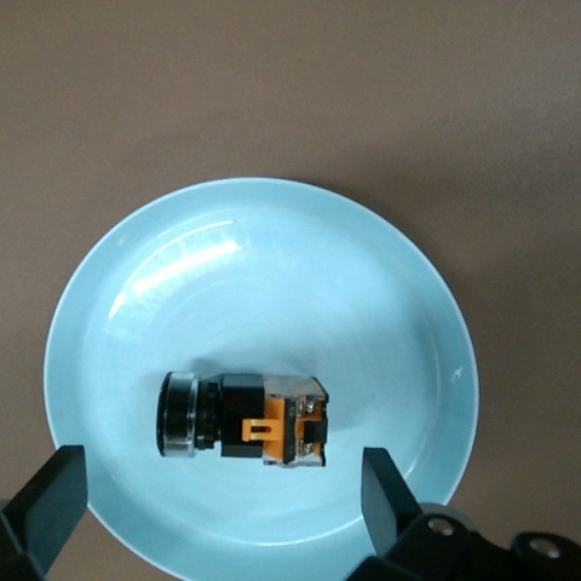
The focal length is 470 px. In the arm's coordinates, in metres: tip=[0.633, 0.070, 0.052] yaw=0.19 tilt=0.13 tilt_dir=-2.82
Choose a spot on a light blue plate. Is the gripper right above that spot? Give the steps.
Light blue plate: at (262, 275)
Spot straight below the gripper: (232, 450)
Gap right in the picture: about 0.010 m
Gap up in the picture: about 0.066 m
Picture right, in the arm's axes = (cos(yaw), sin(yaw)) = (cos(0.19), sin(0.19)) = (0.982, 0.189)
Picture up, in the arm's axes = (-sin(yaw), cos(yaw)) = (-0.189, 0.982)
Move = gap right * picture right + gap up * picture up = 0.010 * (0.982, 0.189) + 0.066 * (-0.189, 0.982) = (-0.003, 0.067) m
Goal = tip + move = (0.633, 0.070) + (-0.003, 0.067) = (0.630, 0.137) m
Length of the move = sqrt((-0.003)^2 + 0.067^2) = 0.067 m
Lined up (within 0.02 m)? 0.067 >= 0.02, so no
